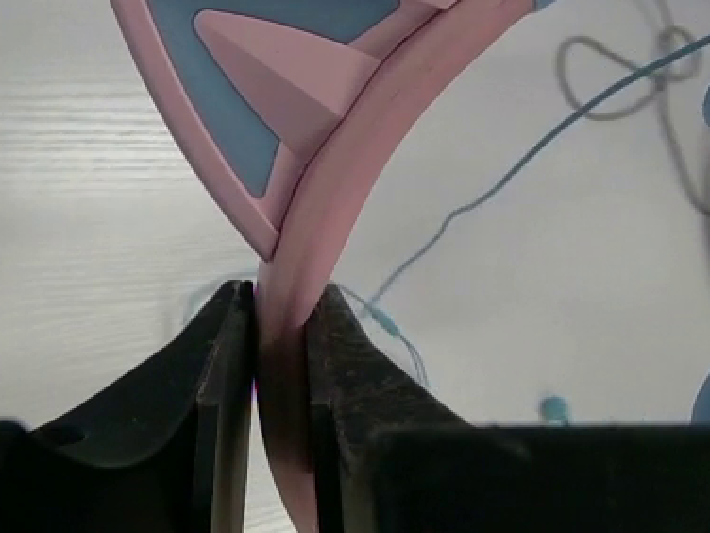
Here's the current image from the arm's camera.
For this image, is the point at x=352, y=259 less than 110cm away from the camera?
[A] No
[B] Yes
[B] Yes
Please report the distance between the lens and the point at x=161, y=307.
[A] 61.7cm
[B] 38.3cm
[B] 38.3cm
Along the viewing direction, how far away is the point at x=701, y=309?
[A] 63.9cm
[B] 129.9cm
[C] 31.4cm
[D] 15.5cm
[A] 63.9cm
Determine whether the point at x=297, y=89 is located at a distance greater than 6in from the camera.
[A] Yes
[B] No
[B] No
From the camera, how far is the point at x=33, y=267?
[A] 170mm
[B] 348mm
[B] 348mm
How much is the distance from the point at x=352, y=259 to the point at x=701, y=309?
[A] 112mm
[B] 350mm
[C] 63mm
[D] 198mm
[B] 350mm
